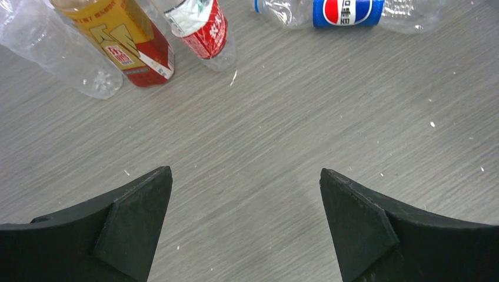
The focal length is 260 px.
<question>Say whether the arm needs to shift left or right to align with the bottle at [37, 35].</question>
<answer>Confirmed: left.</answer>
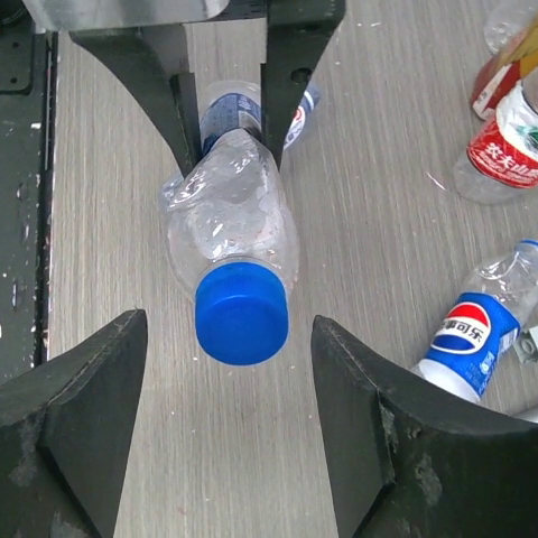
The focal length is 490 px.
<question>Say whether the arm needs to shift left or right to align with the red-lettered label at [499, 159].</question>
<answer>Confirmed: right.</answer>
